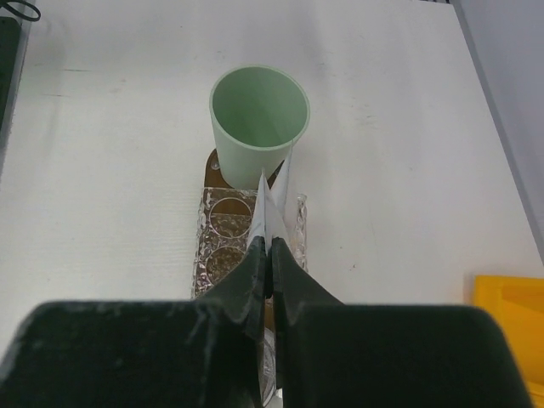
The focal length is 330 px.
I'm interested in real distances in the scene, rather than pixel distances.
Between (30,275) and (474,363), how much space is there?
1.384ft

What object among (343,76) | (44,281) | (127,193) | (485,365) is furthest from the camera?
(343,76)

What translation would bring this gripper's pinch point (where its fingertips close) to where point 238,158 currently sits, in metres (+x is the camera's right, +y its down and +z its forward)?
(-0.030, -0.061, 0.149)

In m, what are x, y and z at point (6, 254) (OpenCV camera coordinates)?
(-0.284, 0.051, 0.348)

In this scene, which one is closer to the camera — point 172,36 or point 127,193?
point 127,193

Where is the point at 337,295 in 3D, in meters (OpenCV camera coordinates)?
(0.078, 0.107, 0.399)

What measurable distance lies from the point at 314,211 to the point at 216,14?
34.7 centimetres

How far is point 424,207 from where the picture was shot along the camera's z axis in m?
0.46

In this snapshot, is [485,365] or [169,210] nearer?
[485,365]

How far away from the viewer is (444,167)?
1.618 feet

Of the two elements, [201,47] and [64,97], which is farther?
[201,47]

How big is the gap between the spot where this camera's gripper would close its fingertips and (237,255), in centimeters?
14.4

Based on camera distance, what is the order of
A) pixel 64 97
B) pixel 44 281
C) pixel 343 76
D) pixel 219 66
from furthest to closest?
pixel 343 76 > pixel 219 66 > pixel 64 97 > pixel 44 281

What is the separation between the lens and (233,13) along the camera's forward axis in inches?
20.41

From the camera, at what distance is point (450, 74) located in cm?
56.4

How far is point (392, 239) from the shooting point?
0.44 meters

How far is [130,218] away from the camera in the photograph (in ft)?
1.26

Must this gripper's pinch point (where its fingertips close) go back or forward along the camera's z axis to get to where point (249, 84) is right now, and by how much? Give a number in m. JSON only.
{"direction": "forward", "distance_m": 0.165}

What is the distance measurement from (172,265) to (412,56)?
51.4 cm

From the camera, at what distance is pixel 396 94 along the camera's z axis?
52.4 centimetres

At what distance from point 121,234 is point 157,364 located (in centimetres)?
38.2

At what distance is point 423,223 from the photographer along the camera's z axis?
454 mm

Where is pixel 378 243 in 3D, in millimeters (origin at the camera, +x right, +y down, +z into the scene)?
(138, 49, 432)

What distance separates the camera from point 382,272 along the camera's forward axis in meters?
0.42

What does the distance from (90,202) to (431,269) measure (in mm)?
433

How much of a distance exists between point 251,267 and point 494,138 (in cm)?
57.7

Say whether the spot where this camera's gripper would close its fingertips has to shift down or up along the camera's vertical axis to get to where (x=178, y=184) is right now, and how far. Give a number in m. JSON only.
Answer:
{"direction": "up", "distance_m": 0.044}
